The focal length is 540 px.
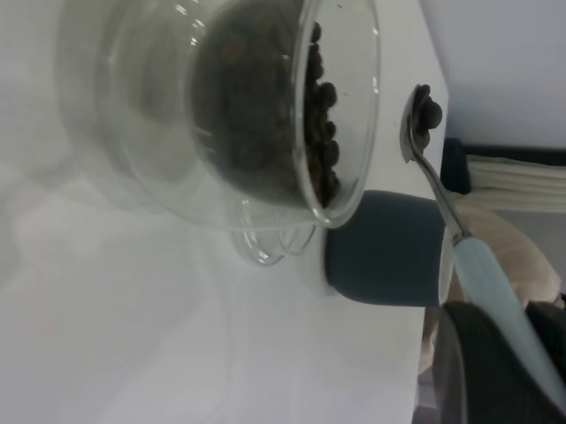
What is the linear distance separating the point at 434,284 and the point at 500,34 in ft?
1.723

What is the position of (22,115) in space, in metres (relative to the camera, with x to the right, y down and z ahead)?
(-0.084, -0.033, 0.173)

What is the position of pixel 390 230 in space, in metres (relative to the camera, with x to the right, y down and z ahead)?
(0.074, 0.009, 0.396)

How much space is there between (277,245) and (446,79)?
67.0cm

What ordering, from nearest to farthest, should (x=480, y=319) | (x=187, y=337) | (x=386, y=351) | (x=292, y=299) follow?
1. (x=480, y=319)
2. (x=187, y=337)
3. (x=292, y=299)
4. (x=386, y=351)

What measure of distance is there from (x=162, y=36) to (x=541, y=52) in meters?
0.735

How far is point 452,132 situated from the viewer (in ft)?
3.851

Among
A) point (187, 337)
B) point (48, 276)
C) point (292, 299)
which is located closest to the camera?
point (48, 276)

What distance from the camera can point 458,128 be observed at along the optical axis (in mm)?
1146

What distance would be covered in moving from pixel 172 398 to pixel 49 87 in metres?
0.162

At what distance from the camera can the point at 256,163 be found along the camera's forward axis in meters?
0.181

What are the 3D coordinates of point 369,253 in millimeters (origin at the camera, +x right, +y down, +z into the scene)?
(59, 26, 398)

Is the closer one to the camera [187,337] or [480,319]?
[480,319]

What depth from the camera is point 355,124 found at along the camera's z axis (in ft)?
0.746

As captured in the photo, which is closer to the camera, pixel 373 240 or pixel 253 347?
pixel 253 347

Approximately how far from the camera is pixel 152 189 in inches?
9.27

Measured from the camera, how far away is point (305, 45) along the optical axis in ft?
0.526

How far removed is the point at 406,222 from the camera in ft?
1.299

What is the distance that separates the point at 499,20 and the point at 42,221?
2.316 feet

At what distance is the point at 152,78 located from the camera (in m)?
0.227

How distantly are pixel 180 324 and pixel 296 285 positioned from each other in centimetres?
14.4

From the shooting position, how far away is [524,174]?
1510 mm

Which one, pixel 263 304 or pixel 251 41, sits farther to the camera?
pixel 263 304
